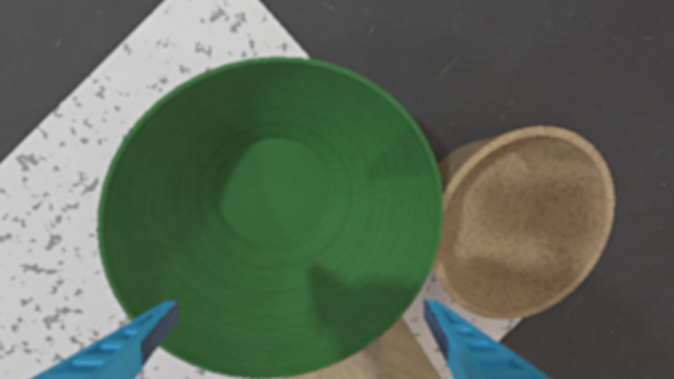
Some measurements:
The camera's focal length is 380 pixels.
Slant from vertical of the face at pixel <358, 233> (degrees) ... 38
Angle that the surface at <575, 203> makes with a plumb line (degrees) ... 18
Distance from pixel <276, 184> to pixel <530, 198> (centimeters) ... 18.5
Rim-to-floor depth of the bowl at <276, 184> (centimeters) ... 6.5
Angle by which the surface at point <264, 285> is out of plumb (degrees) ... 38
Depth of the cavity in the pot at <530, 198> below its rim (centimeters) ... 4.5
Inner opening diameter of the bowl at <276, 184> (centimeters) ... 15.8
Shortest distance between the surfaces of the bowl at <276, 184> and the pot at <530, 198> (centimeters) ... 1.0
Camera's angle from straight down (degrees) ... 21
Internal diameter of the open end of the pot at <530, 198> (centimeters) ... 11.4
